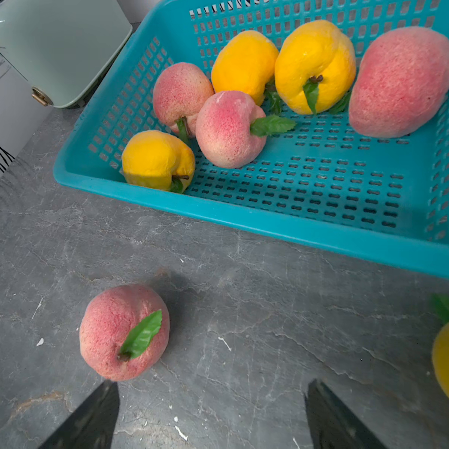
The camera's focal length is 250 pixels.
**Question:** Which side of the image has the loose pink peach in it, right or left?
**Answer:** left

**Question:** If one arm comes in from the left edge of the photo and another from the right, which arm is nearer to the loose pink peach, right or left?
**Answer:** left

